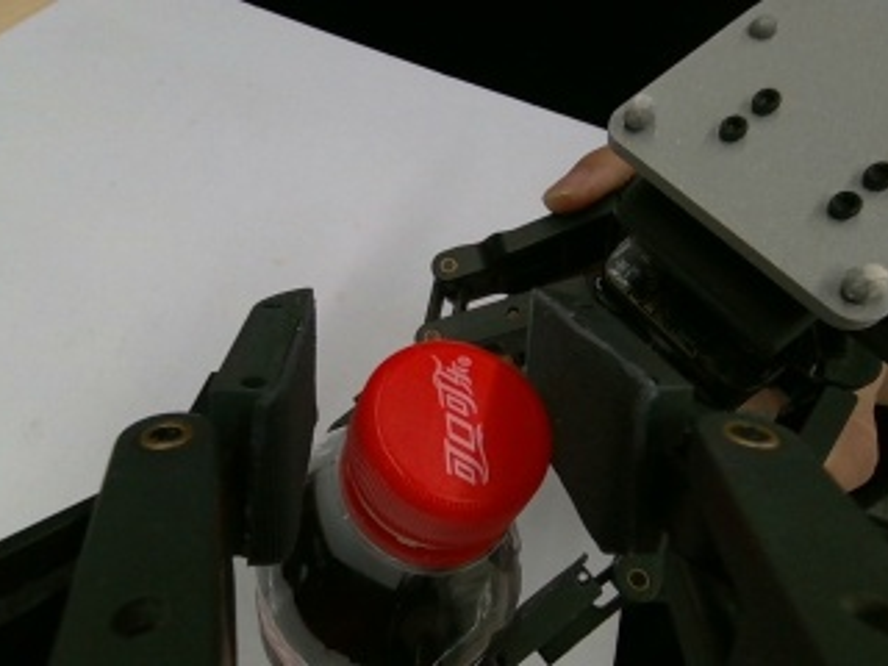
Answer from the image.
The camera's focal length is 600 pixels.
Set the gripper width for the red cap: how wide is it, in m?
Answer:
0.028 m
